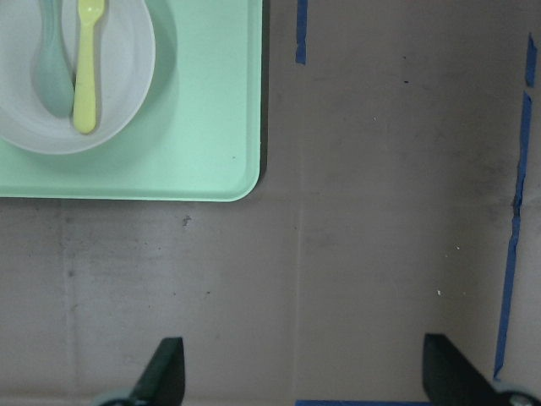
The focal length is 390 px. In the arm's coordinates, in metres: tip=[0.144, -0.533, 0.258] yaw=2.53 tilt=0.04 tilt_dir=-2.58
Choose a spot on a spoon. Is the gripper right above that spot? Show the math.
Spoon: pixel (53, 82)
Where the gripper would land: (282, 241)
Gap right in the picture ≈ -0.225 m
Gap up in the picture ≈ 0.168 m
Picture right, in the arm's axes = (cos(yaw), sin(yaw)) = (cos(2.53), sin(2.53)) = (-0.819, 0.574)
Picture up, in the arm's axes = (-sin(yaw), cos(yaw)) = (-0.574, -0.819)
Move = gap right × picture right + gap up × picture up = -0.225 × (-0.819, 0.574) + 0.168 × (-0.574, -0.819) = (0.088, -0.267) m
Target = tip + move = (0.144, -0.533) + (0.088, -0.267) = (0.232, -0.800) m
Distance to move = √(0.088² + (-0.267)²) = 0.281 m
Lined up (within 0.02 m)? 0.281 ≥ 0.02, so no
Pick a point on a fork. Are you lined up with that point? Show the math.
Fork: pixel (83, 123)
Where the gripper would land: (282, 241)
Gap right in the picture ≈ -0.197 m
Gap up in the picture ≈ 0.127 m
Picture right, in the arm's axes = (cos(yaw), sin(yaw)) = (cos(2.53), sin(2.53)) = (-0.819, 0.574)
Picture up, in the arm's axes = (-sin(yaw), cos(yaw)) = (-0.574, -0.819)
Move = gap right × picture right + gap up × picture up = -0.197 × (-0.819, 0.574) + 0.127 × (-0.574, -0.819) = (0.088, -0.217) m
Target = tip + move = (0.144, -0.533) + (0.088, -0.217) = (0.232, -0.750) m
Distance to move = √(0.088² + (-0.217)²) = 0.234 m
Lined up (within 0.02 m)? 0.234 ≥ 0.02, so no
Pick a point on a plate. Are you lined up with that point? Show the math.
Plate: pixel (124, 31)
Where the gripper would land: (282, 241)
Gap right in the picture ≈ -0.152 m
Gap up in the picture ≈ 0.215 m
Picture right, in the arm's axes = (cos(yaw), sin(yaw)) = (cos(2.53), sin(2.53)) = (-0.819, 0.574)
Picture up, in the arm's axes = (-sin(yaw), cos(yaw)) = (-0.574, -0.819)
Move = gap right × picture right + gap up × picture up = -0.152 × (-0.819, 0.574) + 0.215 × (-0.574, -0.819) = (0.001, -0.263) m
Target = tip + move = (0.144, -0.533) + (0.001, -0.263) = (0.145, -0.796) m
Distance to move = √(0.001² + (-0.263)²) = 0.263 m
Lined up (within 0.02 m)? 0.263 ≥ 0.02, so no
